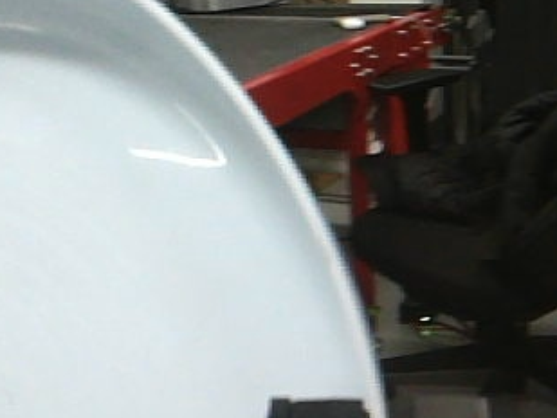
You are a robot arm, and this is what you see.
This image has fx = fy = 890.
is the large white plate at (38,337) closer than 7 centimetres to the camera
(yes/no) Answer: No
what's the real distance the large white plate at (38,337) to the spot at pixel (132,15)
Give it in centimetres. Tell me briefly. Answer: It's about 6.2 centimetres.
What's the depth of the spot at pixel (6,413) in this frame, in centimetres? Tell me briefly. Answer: Maybe 17.2 centimetres.
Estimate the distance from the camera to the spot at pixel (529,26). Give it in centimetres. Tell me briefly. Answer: I'd say 181.1 centimetres.
